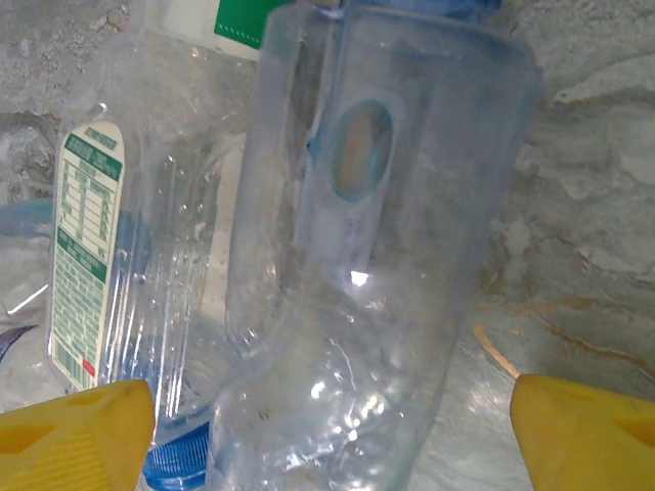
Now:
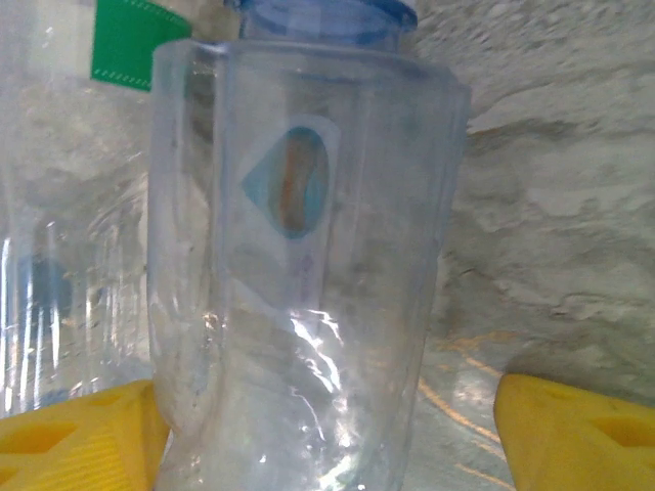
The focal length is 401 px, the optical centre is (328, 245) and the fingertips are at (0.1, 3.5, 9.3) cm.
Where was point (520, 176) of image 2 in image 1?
[615, 144]
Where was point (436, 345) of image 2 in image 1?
[510, 310]
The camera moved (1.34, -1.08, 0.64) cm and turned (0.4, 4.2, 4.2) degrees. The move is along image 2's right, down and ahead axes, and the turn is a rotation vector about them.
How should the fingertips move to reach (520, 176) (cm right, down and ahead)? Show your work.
In image 1: (615, 144)
Lens distortion: small
With the camera's turn undone = (615, 144) rotated by (-0.4, -4.2, -4.2) degrees = (565, 133)
Parallax in x = 565 - 520 = 45 px
Pixels from centre = 565 - 328 = 237 px
Depth = (focal length · move right - pixels from centre · move ahead) / parallax = (401 · 1.34 - 237 · 0.64) / 45 = (537.34 - 151.68) / 45 = 385.66 / 45 = 8.6 cm
Right of the camera = (x - centre x) · depth / focal length = (520 - 328) · 8.6 / 401 = 4.1 cm
Down from the camera = (y - centre y) · depth / focal length = (176 - 245) · 8.6 / 401 = -1.5 cm
Offset = (right, down, depth) - fingertips = (4.1, -1.5, 8.6) - (0.1, 3.5, 9.3) = (4.0, -5.0, -0.7) cm
Would the fingertips close on that exact spot? no
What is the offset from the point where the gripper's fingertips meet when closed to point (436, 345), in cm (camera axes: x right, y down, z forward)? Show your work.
In image 1: (510, 310)
Lens distortion: small
With the camera's turn undone = (510, 310) rotated by (-0.4, -4.2, -4.2) degrees = (480, 299)
Parallax in y = 299 - 345 = -46 px
Pixels from centre = 299 - 245 = 54 px
Depth = (focal length · move down - pixels from centre · move ahead) / parallax = (401 · (-1.08) - 54 · 0.64) / (-46) = (-433.08 - 34.56) / (-46) = -467.64 / (-46) = 10.2 cm
Right of the camera = (x - centre x) · depth / focal length = (436 - 328) · 10.2 / 401 = 2.7 cm
Down from the camera = (y - centre y) · depth / focal length = (345 - 245) · 10.2 / 401 = 2.5 cm
Offset = (right, down, depth) - fingertips = (2.7, 2.5, 10.2) - (0.1, 3.5, 9.3) = (2.6, -1.0, 0.9) cm
Would the fingertips close on that exact spot? maybe
